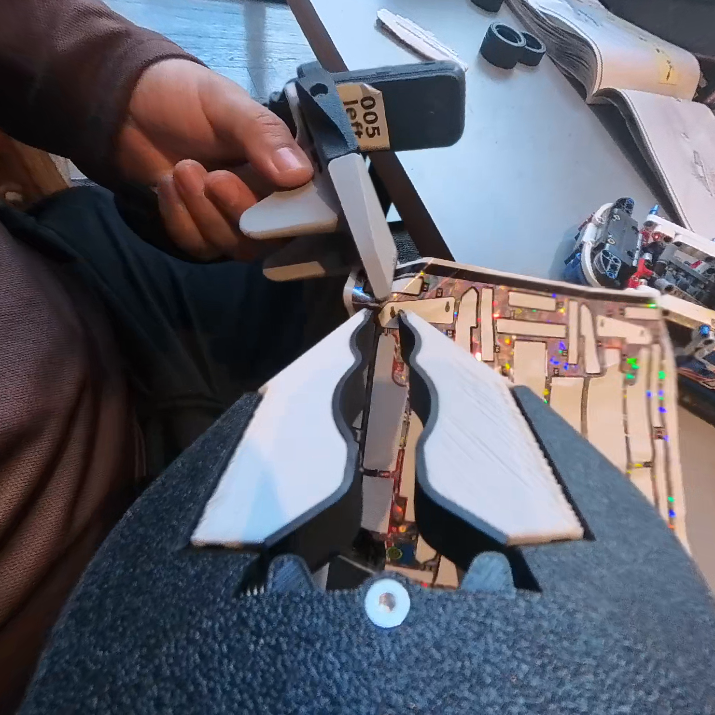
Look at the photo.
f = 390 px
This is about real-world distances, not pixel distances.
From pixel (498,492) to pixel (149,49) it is 25.9 cm.
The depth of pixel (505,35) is 40.1 cm.
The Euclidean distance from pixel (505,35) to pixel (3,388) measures 52.3 cm.
